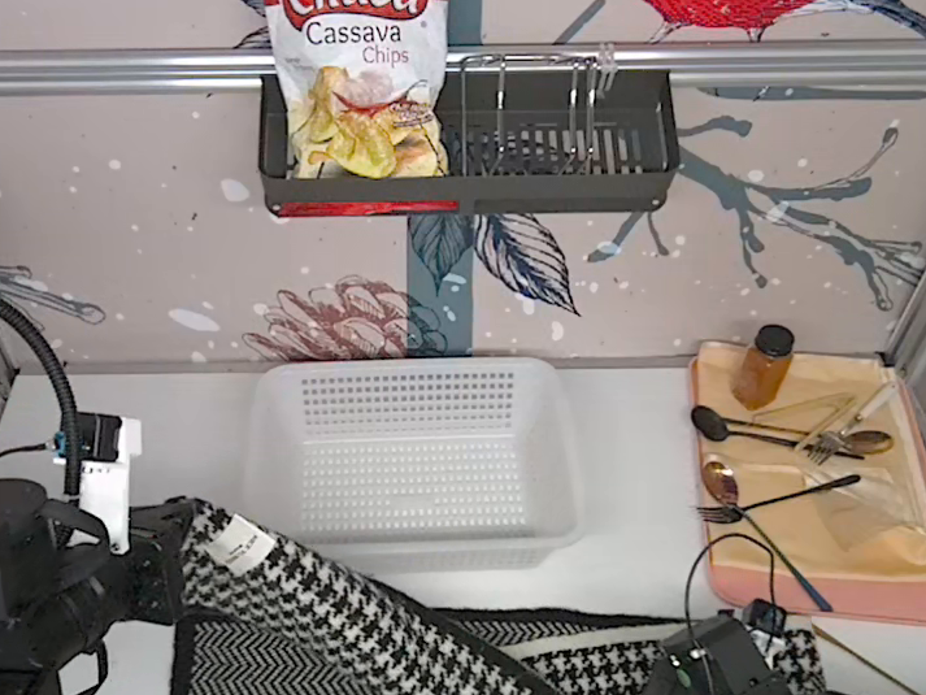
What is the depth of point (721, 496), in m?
1.078
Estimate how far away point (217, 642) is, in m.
0.973
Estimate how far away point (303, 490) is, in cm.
110.9
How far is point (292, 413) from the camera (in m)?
1.117
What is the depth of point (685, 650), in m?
0.728
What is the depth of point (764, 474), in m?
1.110
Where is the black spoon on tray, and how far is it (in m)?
(707, 422), 1.150 m
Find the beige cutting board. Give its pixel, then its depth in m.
(833, 473), 1.111 m
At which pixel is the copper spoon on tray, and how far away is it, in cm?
(717, 478), 108.1 cm
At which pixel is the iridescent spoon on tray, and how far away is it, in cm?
(860, 438), 113.1 cm
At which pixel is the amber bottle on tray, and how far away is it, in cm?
(760, 374), 114.6 cm
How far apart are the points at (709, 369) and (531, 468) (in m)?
0.281
